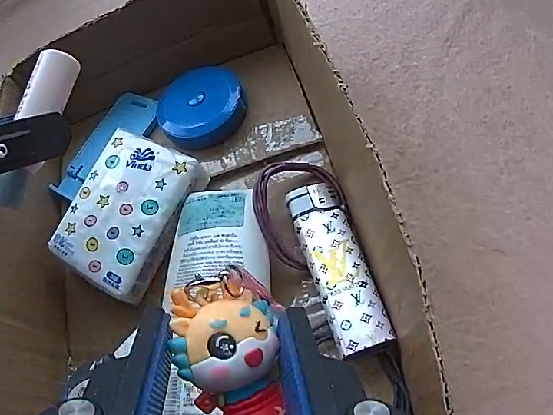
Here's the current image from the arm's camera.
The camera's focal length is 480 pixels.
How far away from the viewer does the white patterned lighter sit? 170mm
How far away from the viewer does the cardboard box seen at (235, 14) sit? 252mm
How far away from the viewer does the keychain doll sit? 107mm
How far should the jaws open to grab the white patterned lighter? 23mm
